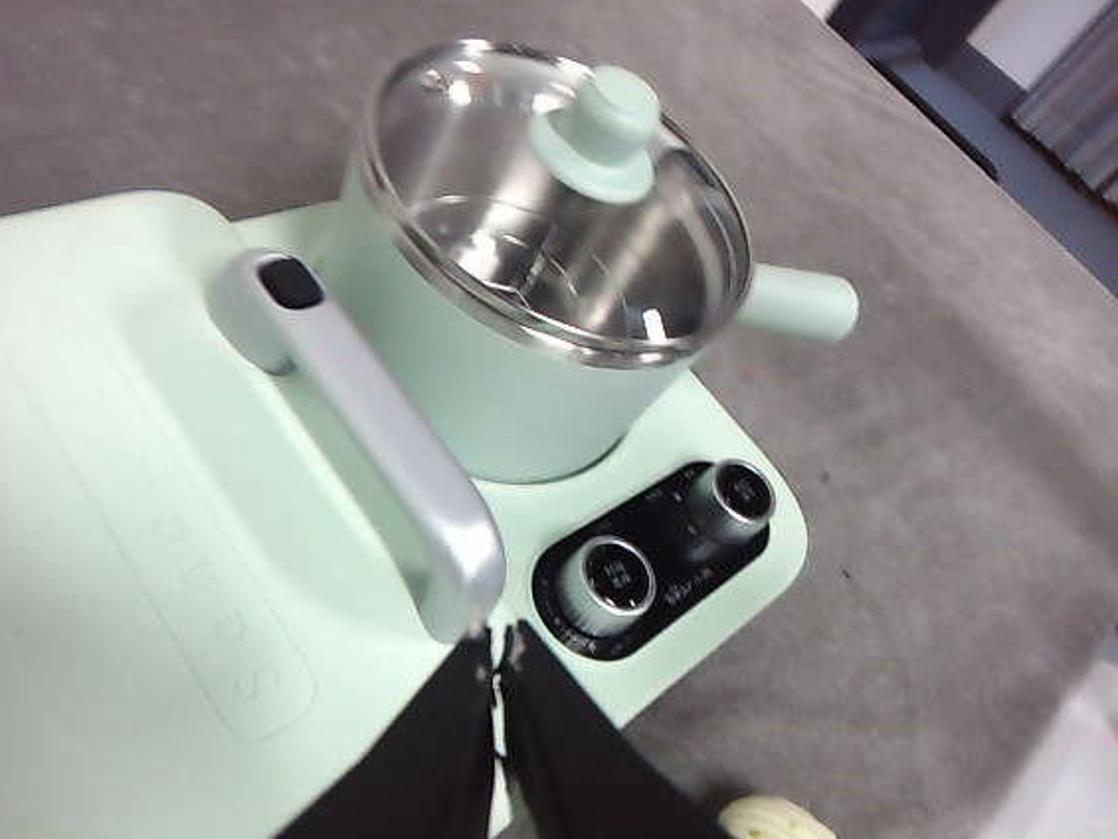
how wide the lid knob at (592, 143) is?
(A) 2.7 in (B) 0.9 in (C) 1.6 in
C
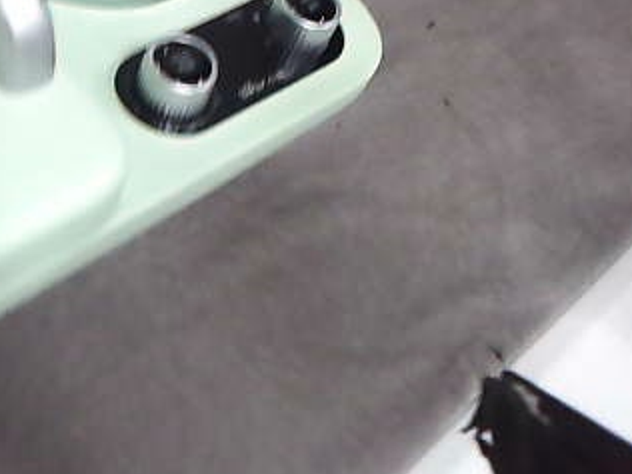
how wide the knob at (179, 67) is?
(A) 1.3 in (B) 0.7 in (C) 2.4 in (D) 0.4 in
A
